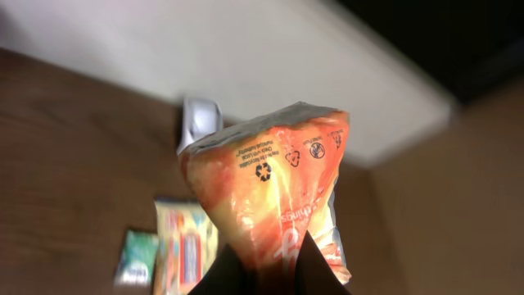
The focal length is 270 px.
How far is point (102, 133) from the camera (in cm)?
51.7
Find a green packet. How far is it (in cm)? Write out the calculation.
Pixel: (133, 274)
Edges: (120, 256), (154, 263)
Apparent size = √((154 − 120)² + (263 − 256)²) = 35 px
Actual size ≈ 5.3 cm
Depth = focal length × actual size / apparent size = 270 × 5.3 / 35 = 40.9 cm
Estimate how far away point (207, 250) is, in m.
0.514
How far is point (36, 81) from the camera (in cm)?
48.5
